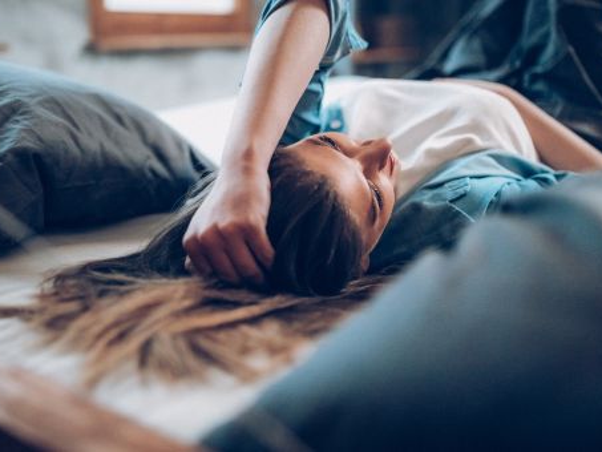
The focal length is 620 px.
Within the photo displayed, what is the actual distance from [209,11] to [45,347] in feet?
9.13

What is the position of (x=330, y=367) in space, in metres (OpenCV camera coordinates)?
(0.02, 0.08, 0.33)

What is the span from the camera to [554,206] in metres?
0.36

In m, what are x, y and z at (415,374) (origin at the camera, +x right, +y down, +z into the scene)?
(0.06, 0.07, 0.31)

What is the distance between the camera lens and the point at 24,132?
0.73 meters

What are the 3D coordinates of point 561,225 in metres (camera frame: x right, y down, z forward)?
(0.14, 0.00, 0.34)

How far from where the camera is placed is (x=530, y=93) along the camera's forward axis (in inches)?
55.6

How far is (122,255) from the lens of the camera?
719 millimetres

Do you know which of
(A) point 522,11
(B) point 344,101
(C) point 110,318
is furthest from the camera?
(A) point 522,11

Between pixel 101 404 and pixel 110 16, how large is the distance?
7.85 feet

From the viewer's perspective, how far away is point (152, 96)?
2.71 m

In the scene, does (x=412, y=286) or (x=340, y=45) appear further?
(x=340, y=45)

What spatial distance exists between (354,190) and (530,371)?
438mm

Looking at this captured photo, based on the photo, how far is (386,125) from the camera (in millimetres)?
1181

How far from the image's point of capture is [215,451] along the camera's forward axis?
343 millimetres

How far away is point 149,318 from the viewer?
52 cm

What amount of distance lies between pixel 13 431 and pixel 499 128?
0.96 metres

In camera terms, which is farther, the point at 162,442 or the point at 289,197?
the point at 289,197

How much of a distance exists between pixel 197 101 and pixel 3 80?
221 cm

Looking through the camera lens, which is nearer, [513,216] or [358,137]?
[513,216]

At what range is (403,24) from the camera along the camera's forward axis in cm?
359

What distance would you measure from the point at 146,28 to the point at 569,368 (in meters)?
2.67

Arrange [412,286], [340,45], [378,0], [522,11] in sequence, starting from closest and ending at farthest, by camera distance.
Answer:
[412,286] → [340,45] → [522,11] → [378,0]
